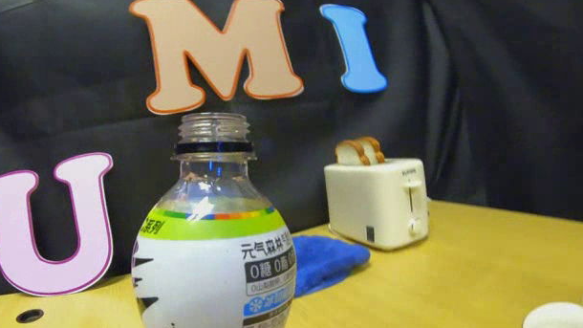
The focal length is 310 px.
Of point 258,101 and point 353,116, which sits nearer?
point 258,101

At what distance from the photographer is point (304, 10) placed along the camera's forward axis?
758mm

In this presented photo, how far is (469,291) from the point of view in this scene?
0.352 m

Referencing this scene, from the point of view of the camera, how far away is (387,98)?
880 millimetres

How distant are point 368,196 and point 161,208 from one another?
1.712 feet

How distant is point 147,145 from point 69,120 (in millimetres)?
183

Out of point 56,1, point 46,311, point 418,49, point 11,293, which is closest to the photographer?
point 46,311

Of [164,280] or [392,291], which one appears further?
[392,291]

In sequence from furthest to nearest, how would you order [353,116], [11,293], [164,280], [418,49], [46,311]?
[418,49] > [353,116] > [11,293] > [46,311] > [164,280]

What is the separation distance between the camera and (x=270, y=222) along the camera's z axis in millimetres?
101

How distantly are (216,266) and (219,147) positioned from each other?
1.80 inches

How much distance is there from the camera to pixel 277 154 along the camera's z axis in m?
0.719

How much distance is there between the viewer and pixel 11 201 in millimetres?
429

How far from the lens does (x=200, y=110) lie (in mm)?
624

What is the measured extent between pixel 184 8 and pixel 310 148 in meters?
0.484

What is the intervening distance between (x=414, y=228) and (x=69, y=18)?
0.873 m

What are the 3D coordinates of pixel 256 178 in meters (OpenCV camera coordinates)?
(-0.079, 0.037, 0.697)

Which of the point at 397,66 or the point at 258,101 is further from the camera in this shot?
the point at 397,66

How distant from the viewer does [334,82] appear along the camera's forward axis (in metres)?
0.799

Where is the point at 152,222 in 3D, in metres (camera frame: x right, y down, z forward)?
(-0.046, 0.022, 0.092)

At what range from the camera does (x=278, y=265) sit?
0.095 metres

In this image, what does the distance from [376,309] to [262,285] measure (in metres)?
0.337

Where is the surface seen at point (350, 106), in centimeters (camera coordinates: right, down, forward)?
(16.7, -18.0, 82.5)
